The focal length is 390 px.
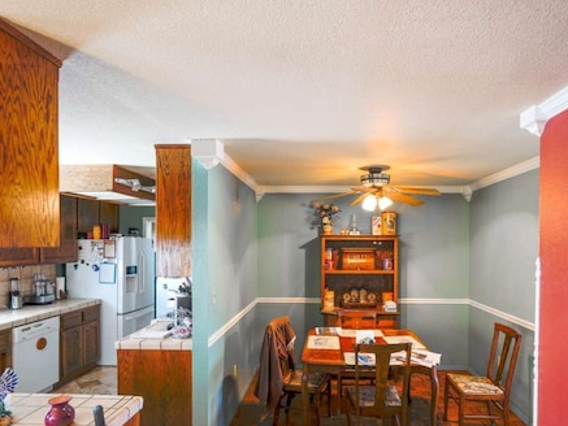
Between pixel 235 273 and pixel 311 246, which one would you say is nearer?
pixel 235 273

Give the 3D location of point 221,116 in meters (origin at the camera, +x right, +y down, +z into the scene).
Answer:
(-0.35, -0.56, 2.28)

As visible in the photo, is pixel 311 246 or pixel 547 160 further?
pixel 311 246

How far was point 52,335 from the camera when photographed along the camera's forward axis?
4357 millimetres

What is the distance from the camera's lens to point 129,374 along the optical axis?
118 inches

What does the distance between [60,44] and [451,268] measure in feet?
15.6

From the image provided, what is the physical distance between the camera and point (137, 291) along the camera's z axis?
5.41 metres

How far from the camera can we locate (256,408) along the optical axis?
3799 mm

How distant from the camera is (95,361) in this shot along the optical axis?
16.7 ft

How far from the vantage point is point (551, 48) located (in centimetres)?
132

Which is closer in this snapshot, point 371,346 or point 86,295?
point 371,346

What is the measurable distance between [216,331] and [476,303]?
3.28 metres

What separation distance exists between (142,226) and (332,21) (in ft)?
18.3

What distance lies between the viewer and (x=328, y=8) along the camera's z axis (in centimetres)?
115

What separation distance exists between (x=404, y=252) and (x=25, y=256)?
4.42 meters

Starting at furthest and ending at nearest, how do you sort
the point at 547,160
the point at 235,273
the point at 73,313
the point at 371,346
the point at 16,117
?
the point at 73,313, the point at 235,273, the point at 371,346, the point at 547,160, the point at 16,117

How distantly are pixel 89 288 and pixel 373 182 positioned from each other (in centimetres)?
387

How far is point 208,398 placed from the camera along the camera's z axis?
286 centimetres

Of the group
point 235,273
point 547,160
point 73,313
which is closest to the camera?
point 547,160

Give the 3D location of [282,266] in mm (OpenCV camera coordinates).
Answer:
(-1, 722, 5179)

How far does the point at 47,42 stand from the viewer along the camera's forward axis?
1.44 meters

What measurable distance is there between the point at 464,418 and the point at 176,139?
10.6 feet

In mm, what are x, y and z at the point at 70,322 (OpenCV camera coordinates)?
(-2428, 1264, 4649)
